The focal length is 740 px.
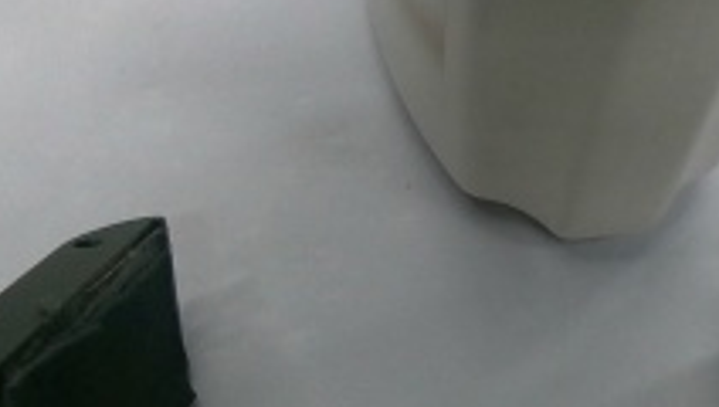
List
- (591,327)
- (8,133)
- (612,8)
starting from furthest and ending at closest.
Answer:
1. (8,133)
2. (591,327)
3. (612,8)

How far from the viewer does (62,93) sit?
0.13 metres

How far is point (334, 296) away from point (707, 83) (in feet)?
0.19

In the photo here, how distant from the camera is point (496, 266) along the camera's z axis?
0.11 m

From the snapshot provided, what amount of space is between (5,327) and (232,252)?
45 mm

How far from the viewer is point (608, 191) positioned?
94mm

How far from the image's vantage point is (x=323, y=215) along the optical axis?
11.3cm

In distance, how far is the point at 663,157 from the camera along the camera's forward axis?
3.44 inches

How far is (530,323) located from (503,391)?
11mm

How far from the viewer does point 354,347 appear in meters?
0.10

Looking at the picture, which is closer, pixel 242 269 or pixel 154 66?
pixel 242 269

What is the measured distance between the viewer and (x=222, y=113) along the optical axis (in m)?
0.12

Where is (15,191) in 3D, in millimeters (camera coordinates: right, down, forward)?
(-52, -1, 118)

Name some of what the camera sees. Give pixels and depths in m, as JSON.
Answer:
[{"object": "blue pump", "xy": [601, 39], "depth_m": 0.072}]

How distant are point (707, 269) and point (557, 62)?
0.05 m

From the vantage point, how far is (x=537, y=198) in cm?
10.1

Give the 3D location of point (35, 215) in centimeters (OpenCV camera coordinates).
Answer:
(-4.8, 0.2, 11.6)

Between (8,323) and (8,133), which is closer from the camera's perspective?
(8,323)
